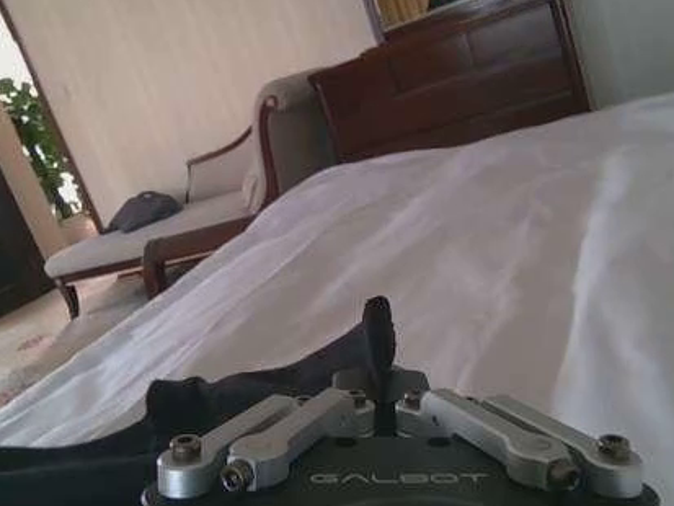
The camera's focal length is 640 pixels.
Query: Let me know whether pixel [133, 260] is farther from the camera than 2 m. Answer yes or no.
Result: yes
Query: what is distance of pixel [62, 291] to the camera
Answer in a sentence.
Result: Judging by eye, pixel [62, 291] is 3.80 m from the camera.
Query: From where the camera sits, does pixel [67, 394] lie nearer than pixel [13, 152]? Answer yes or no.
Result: yes
